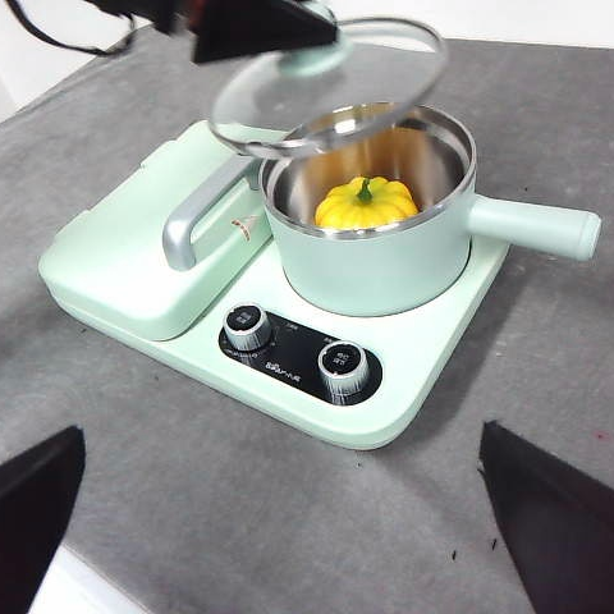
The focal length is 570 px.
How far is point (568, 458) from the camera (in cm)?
39.2
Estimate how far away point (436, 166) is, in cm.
43.4
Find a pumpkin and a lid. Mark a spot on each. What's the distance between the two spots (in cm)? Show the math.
Pumpkin: pixel (363, 204), depth ≈ 44.6 cm
Lid: pixel (383, 58), depth ≈ 39.6 cm
Offset in the image plane ≈ 9.1 cm
Depth offset = 44.6 - 39.6 = 5.0 cm
Distance = sqrt(offset in the image plane^2 + depth offset^2) = sqrt(9.1^2 + 5.0^2) = 10.4 cm
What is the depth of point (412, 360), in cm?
40.5
